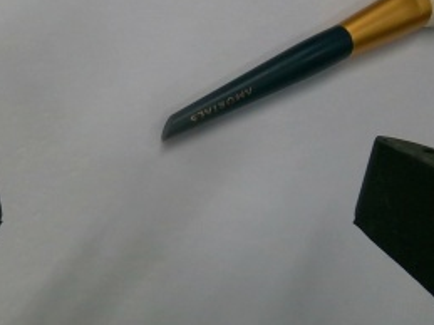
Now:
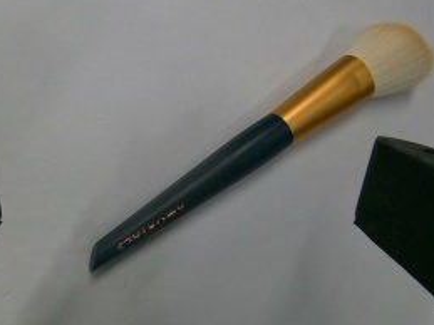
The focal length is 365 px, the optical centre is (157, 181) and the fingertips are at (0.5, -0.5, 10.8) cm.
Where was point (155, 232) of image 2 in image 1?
[225, 112]
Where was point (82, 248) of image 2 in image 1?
[154, 126]
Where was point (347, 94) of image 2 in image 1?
[406, 17]
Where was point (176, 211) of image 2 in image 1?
[244, 94]
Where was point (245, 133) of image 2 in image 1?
[310, 39]
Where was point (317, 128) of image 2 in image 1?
[374, 44]
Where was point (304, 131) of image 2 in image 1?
[362, 44]
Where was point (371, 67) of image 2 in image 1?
out of view
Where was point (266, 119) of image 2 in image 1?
[332, 29]
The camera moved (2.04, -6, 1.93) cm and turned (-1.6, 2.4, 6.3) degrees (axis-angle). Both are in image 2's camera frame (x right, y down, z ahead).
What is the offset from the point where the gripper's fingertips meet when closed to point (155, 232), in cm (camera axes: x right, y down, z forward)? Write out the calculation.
Match in image 1: (225, 112)
Lens distortion: small
Corrected for the turn = (225, 112) rotated by (1.6, -2.4, -6.3) degrees = (201, 96)
Shift in y = 96 - 232 = -136 px
Pixels from centre = 96 - 181 = -85 px
Depth = (focal length × move down - pixels from centre × move ahead) / shift = (365 × (-6) - (-85) × 1.93) / (-136) = (-2190 - (-164.05)) / (-136) = -2025.95 / (-136) = 14.9 cm
Right of the camera = (x - centre x) × depth / focal length = (155 - 157) × 14.9 / 365 = -0.1 cm
Down from the camera = (y - centre y) × depth / focal length = (232 - 181) × 14.9 / 365 = 2.1 cm
Offset = (right, down, depth) - fingertips = (-0.1, 2.1, 14.9) - (0.5, -0.5, 10.8) = (-0.6, 2.6, 4.1) cm
Between the fingers? no
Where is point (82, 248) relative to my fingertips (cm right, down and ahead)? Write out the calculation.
Match in image 1: (154, 126)
Lens distortion: small
Corrected for the turn = (154, 126) rotated by (1.6, -2.4, -6.3) degrees = (132, 117)
Shift in y = 117 - 248 = -131 px
Pixels from centre = 117 - 181 = -64 px
Depth = (focal length × move down - pixels from centre × move ahead) / shift = (365 × (-6) - (-64) × 1.93) / (-131) = (-2190 - (-123.52)) / (-131) = -2066.48 / (-131) = 15.8 cm
Right of the camera = (x - centre x) × depth / focal length = (82 - 157) × 15.8 / 365 = -3.2 cm
Down from the camera = (y - centre y) × depth / focal length = (248 - 181) × 15.8 / 365 = 2.9 cm
Offset = (right, down, depth) - fingertips = (-3.2, 2.9, 15.8) - (0.5, -0.5, 10.8) = (-3.7, 3.4, 5.0) cm
Between the fingers? no
